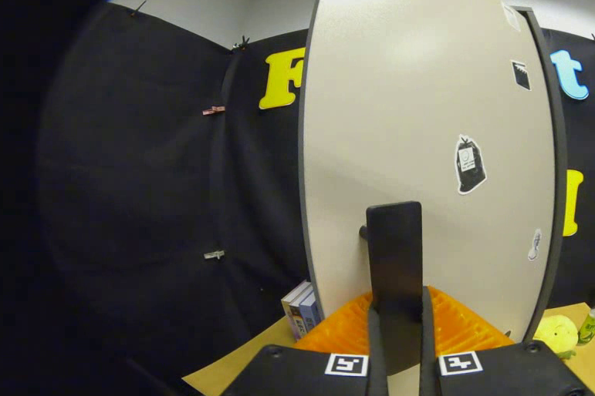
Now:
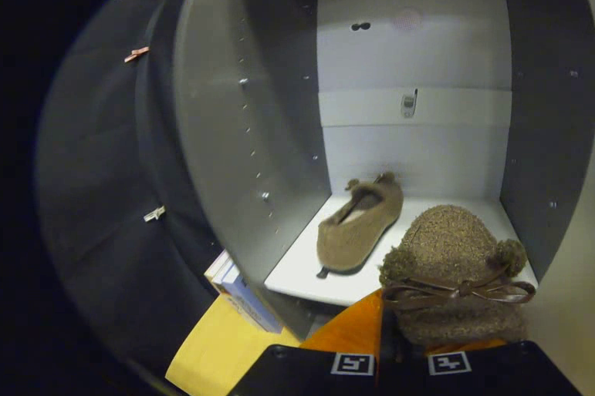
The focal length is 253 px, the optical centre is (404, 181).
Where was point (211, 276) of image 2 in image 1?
[288, 301]
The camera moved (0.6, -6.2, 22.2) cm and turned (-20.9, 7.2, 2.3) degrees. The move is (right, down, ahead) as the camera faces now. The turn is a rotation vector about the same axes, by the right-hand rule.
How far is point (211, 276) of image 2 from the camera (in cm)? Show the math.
Same point in image 1: (288, 301)
Lens distortion: too large to triangulate
Depth by eye ~ 34.9 cm
